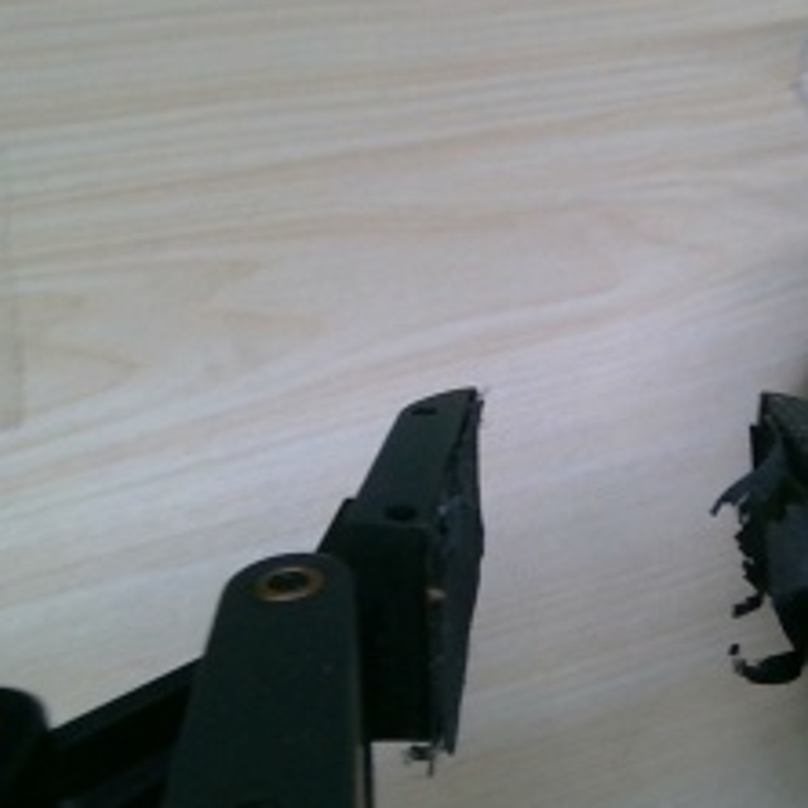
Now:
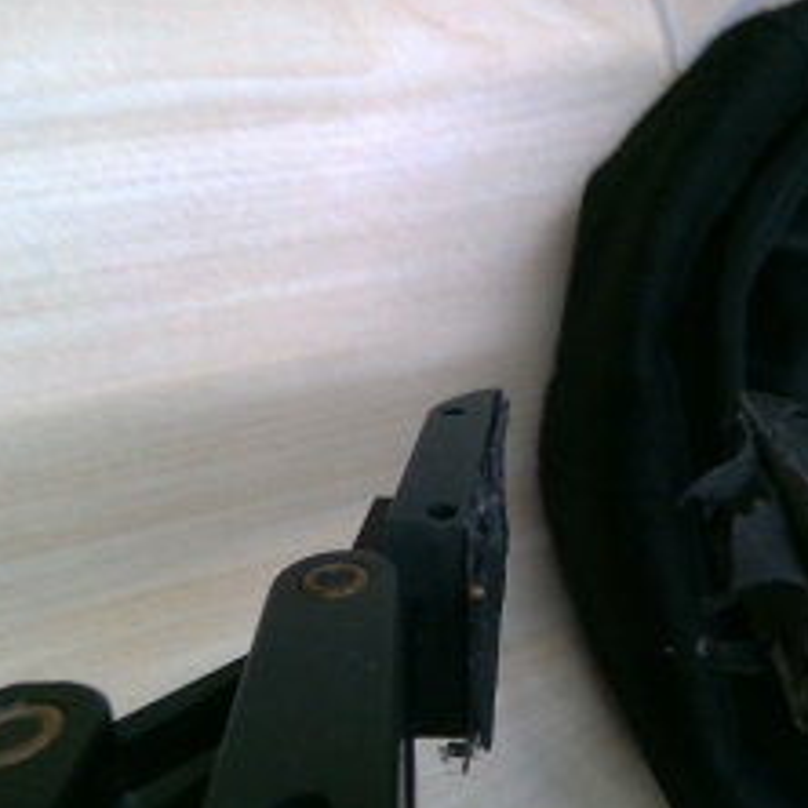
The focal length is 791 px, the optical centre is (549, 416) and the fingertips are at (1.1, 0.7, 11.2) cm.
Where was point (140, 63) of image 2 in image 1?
[435, 313]
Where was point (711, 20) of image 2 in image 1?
out of view
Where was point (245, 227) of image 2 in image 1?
[525, 425]
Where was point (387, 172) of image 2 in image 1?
[637, 365]
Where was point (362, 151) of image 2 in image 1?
[614, 351]
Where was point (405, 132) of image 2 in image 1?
[650, 331]
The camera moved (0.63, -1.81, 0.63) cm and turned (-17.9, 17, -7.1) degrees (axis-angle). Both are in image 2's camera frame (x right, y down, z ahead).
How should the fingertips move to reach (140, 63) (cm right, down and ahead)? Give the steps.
Match in image 1: (435, 313)
Lens distortion: small
With the camera's turn undone = (435, 313) rotated by (17.9, -17, 7.1) degrees = (183, -18)
Shift in y = -18 - 63 = -81 px
Pixels from centre = -18 - 416 = -434 px
Depth = (focal length * move down - pixels from centre * move ahead) / shift = (791 * (-1.81) - (-434) * 0.63) / (-81) = (-1431.71 - (-273.42)) / (-81) = -1158.29 / (-81) = 14.3 cm
Right of the camera: about -7.5 cm
Down from the camera: about -6.5 cm
From the fingertips = (right, down, depth) - fingertips = (-7.5, -6.5, 14.3) - (1.1, 0.7, 11.2) = (-8.6, -7.2, 3.1) cm
Is that point where the fingertips would close? no
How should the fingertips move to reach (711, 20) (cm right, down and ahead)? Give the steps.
Match in image 1: out of view, so can't triangulate
Depth: about 21.2 cm
Right of the camera = (x - centre x) * depth / focal length = (711 - 549) * 21.2 / 791 = 4.3 cm
Down from the camera = (y - centre y) * depth / focal length = (20 - 416) * 21.2 / 791 = -10.6 cm
From the fingertips = (right, down, depth) - fingertips = (4.3, -10.6, 21.2) - (1.1, 0.7, 11.2) = (3.2, -11.3, 10.0) cm
Is that point where the fingertips would close? no
